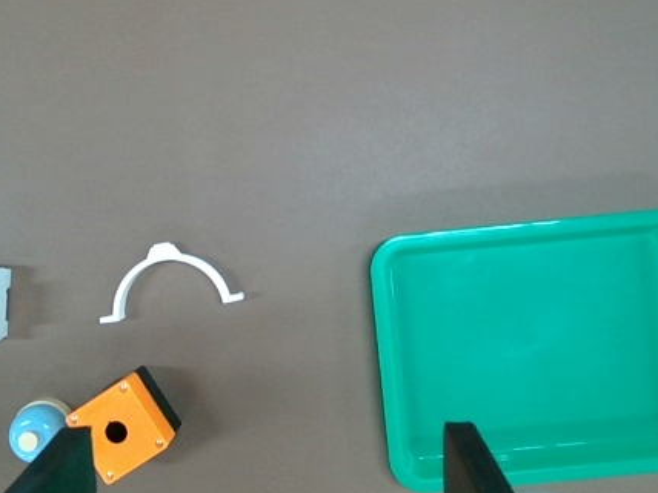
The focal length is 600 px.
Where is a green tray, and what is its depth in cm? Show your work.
Location: (555, 332)
Edge pixels: (531, 223), (556, 480)
Apparent size = √((556 - 531)² + (480 - 223)²) = 258 px
Actual size ≈ 26.1 cm
Depth = focal length × actual size / apparent size = 600 × 26.1 / 258 = 60.7 cm
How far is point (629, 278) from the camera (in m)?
0.621
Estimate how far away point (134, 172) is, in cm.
63.6
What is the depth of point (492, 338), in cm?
62.5
